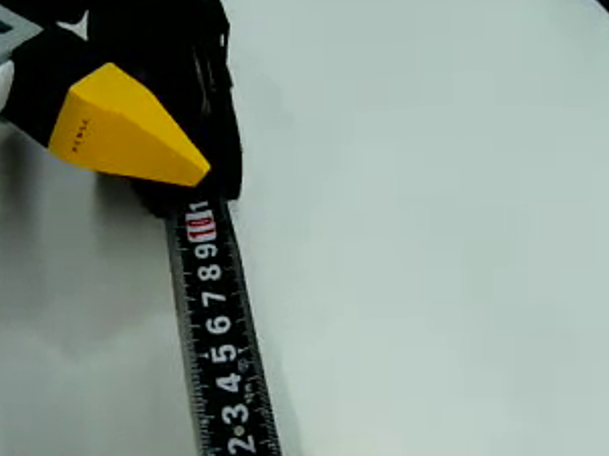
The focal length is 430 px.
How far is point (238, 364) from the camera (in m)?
0.12
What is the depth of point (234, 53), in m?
0.23
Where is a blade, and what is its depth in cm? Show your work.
Location: (222, 364)
Edges: (192, 364), (260, 354)
Apparent size = √((260 - 192)² + (364 - 354)²) = 69 px
Real size ≈ 2.0 cm
Depth = focal length × real size / apparent size = 430 × 2.0 / 69 = 12.5 cm
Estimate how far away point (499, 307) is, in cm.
14.3
